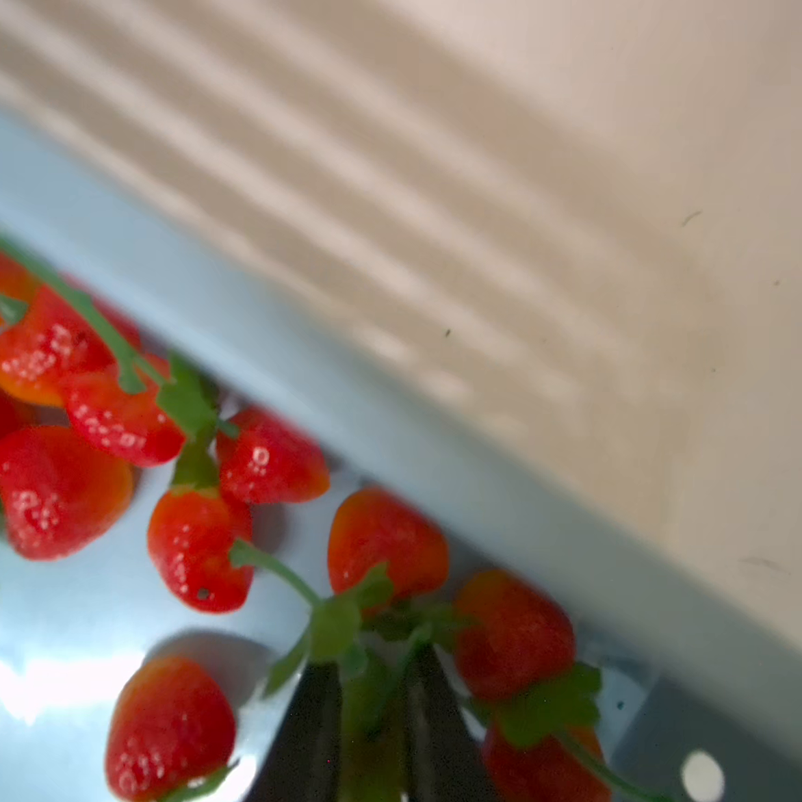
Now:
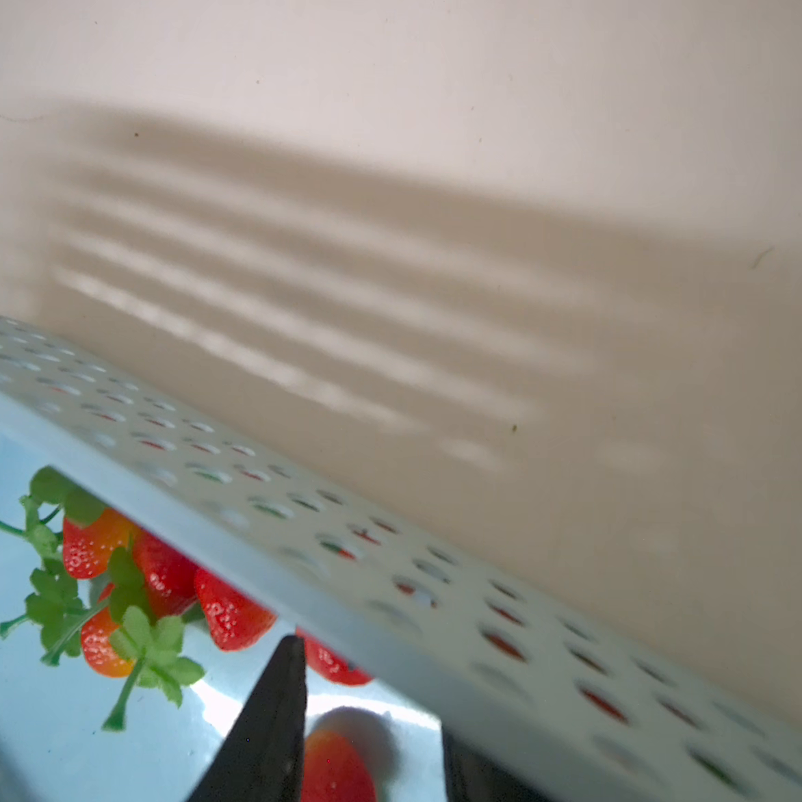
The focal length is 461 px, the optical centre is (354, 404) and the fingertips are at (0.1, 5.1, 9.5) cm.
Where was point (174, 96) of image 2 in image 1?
out of view
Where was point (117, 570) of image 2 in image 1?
out of view
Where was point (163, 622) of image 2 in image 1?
out of view
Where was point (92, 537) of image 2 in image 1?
out of view
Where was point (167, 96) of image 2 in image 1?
out of view
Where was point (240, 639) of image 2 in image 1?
[61, 544]
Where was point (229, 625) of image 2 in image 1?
[46, 523]
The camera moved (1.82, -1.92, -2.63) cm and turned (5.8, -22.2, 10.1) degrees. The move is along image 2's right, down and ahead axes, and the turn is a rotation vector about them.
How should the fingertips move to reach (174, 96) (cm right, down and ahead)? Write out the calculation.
Same point in image 1: out of view, so can't triangulate
Depth ≈ 17.2 cm
Right of the camera ≈ -6.8 cm
Down from the camera ≈ -10.7 cm
Offset = (right, down, depth) − fingertips = (-6.8, -10.7, 17.2) − (0.1, 5.1, 9.5) = (-6.9, -15.8, 7.7) cm
Between the fingers? no
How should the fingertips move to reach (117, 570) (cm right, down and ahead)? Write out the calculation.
Same point in image 1: out of view, so can't triangulate
Depth ≈ 13.8 cm
Right of the camera ≈ -7.1 cm
Down from the camera ≈ 4.6 cm
Offset = (right, down, depth) − fingertips = (-7.1, 4.6, 13.8) − (0.1, 5.1, 9.5) = (-7.2, -0.5, 4.3) cm
Between the fingers? no
